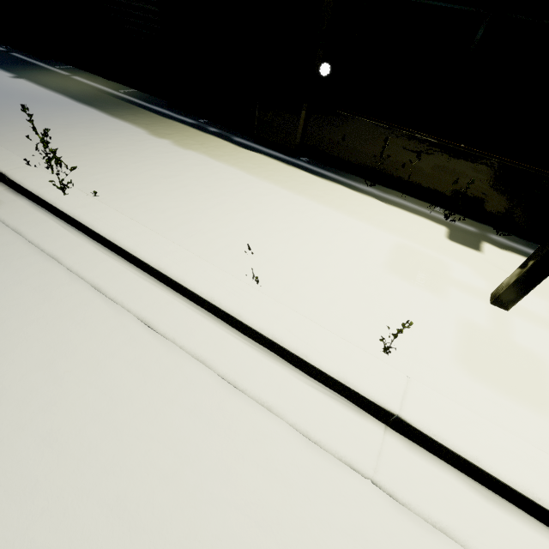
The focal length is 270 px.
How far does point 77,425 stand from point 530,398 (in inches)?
135

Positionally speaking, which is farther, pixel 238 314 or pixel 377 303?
pixel 377 303

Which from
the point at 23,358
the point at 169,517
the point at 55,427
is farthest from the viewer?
the point at 23,358

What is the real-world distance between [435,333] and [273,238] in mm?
1935

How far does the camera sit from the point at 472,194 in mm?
4340

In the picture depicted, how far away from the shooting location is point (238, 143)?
539 cm

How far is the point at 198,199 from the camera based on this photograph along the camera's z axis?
3633mm

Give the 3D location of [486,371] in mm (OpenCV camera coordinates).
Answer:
(1817, 826, 2350)

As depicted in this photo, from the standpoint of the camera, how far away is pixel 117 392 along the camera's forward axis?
2.02m

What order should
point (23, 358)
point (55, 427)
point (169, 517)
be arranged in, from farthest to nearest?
point (23, 358) > point (55, 427) > point (169, 517)

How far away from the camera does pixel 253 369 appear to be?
2.23 m

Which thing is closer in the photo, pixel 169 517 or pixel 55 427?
pixel 169 517

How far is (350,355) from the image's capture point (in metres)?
2.22

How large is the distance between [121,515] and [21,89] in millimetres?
7999

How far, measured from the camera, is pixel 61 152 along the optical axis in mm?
3984

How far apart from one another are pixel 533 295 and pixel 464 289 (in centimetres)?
91

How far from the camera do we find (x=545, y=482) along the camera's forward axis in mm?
1749

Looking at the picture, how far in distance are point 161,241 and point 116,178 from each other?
5.14 ft

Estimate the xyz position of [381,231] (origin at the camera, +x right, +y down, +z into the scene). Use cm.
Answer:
(147, -60, 378)

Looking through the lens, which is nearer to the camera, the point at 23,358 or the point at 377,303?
the point at 23,358

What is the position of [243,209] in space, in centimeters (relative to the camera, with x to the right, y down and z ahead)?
(-41, -85, 362)

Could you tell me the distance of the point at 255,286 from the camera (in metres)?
2.64

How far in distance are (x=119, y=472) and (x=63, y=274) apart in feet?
6.41
